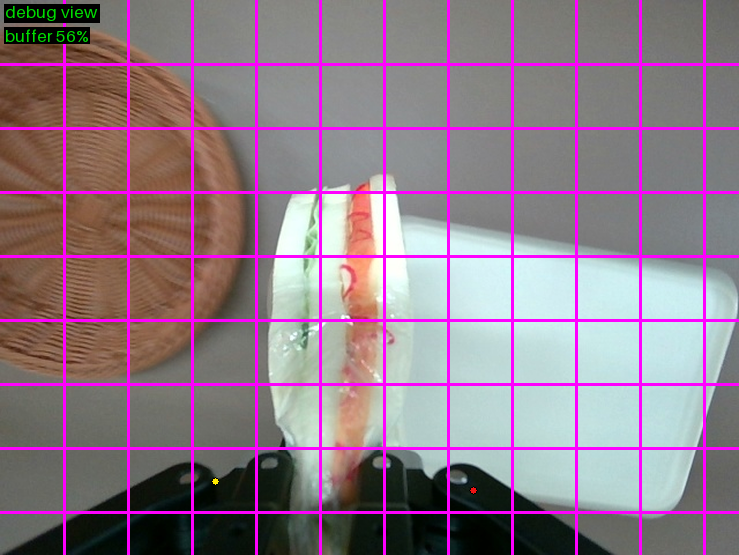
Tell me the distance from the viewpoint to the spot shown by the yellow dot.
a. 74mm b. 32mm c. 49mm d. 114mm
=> d.
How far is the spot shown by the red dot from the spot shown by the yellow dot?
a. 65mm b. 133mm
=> a.
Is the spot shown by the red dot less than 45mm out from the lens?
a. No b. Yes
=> a.
